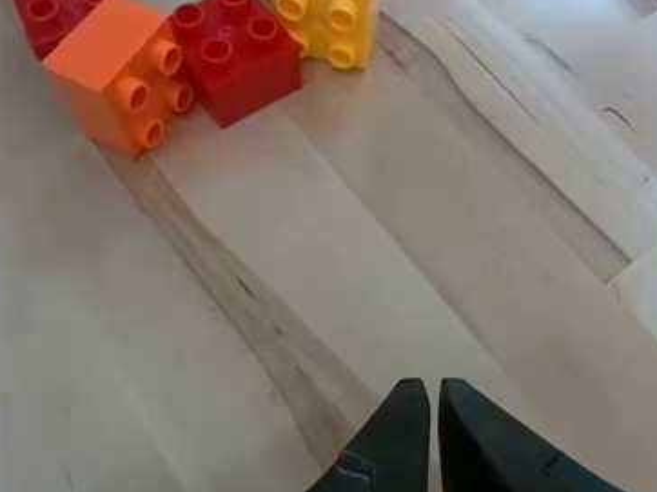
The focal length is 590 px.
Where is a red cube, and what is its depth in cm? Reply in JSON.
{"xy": [242, 51], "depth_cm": 17.9}
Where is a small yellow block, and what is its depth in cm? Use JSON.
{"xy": [327, 13], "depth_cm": 18.1}
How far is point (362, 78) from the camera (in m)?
0.203
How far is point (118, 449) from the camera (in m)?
0.154
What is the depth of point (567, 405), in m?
0.167
